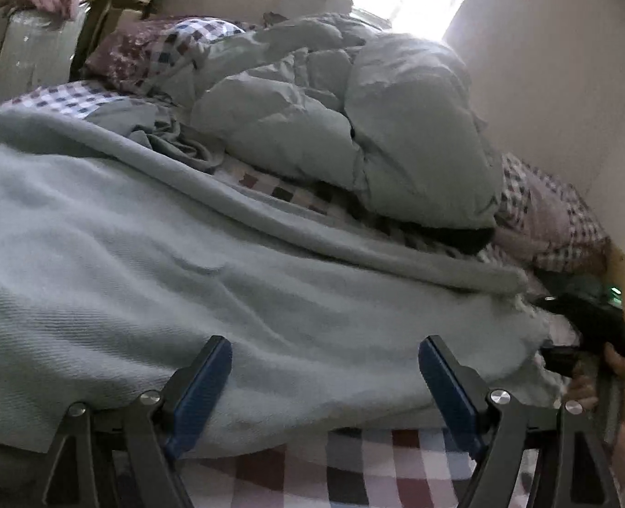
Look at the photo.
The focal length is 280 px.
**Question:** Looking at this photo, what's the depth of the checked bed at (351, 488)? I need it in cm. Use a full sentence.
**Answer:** From the look of it, the checked bed at (351, 488) is 11.5 cm from the camera.

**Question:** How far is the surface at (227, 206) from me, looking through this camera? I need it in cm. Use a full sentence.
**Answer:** Measured from the camera, the surface at (227, 206) is 19.4 cm away.

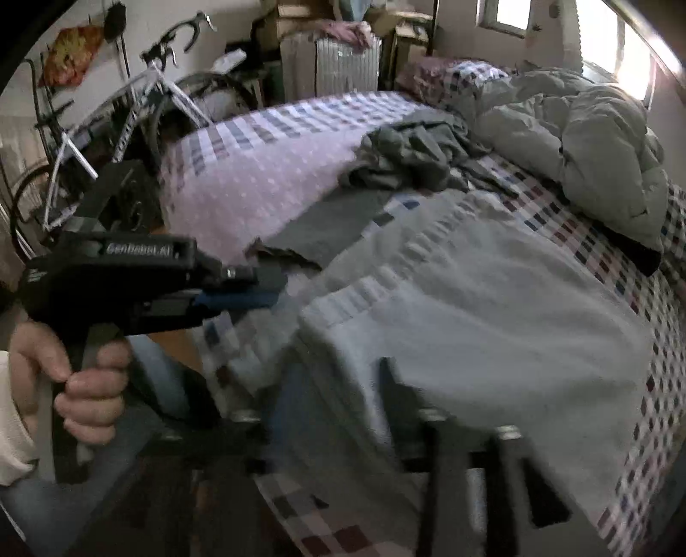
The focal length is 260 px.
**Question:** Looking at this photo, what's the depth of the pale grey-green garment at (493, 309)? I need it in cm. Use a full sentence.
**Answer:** From the look of it, the pale grey-green garment at (493, 309) is 18.1 cm from the camera.

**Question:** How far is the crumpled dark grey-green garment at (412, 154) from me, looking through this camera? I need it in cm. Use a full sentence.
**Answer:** Measured from the camera, the crumpled dark grey-green garment at (412, 154) is 29.8 cm away.

